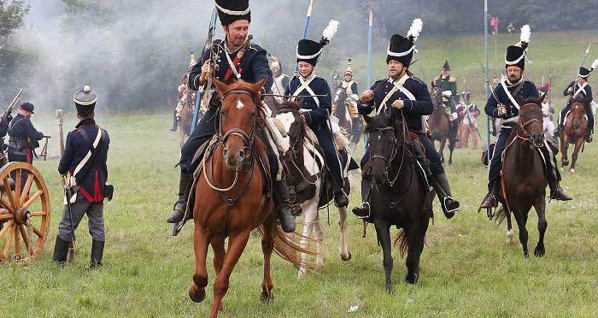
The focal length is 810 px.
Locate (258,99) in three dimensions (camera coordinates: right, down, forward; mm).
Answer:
(-337, -494, 6776)

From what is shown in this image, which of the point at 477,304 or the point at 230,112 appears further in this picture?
the point at 477,304

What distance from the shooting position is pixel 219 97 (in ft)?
24.2

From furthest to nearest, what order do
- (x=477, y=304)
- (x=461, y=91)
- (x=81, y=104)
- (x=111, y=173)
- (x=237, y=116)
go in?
1. (x=461, y=91)
2. (x=111, y=173)
3. (x=81, y=104)
4. (x=477, y=304)
5. (x=237, y=116)

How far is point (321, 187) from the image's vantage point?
31.3ft

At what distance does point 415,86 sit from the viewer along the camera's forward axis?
8.96 meters

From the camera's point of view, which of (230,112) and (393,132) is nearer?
(230,112)

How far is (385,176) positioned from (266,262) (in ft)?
4.84

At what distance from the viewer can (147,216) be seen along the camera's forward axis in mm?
13236

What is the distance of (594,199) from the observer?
1479 centimetres

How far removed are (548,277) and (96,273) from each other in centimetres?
488

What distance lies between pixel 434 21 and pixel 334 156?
56615mm

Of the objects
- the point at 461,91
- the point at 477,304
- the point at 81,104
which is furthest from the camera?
the point at 461,91

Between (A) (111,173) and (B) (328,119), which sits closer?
(B) (328,119)

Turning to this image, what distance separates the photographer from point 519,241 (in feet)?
37.3

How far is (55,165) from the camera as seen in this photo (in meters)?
23.3

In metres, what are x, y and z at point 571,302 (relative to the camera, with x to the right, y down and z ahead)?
(2.63, 1.38, 7.84)

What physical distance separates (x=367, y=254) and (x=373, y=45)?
2052 inches

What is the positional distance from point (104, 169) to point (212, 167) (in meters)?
2.82

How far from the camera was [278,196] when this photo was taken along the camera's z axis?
7621mm

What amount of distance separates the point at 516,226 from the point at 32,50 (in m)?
26.3

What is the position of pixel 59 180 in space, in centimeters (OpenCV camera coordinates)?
(-543, 49, 1849)

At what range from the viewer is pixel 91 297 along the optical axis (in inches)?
303
